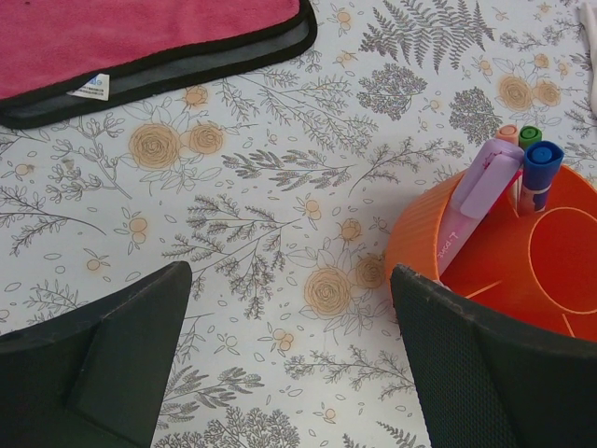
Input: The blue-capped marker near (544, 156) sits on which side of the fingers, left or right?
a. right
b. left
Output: a.
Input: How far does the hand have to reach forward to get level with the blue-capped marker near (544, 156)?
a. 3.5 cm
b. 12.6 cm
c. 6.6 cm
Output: c.
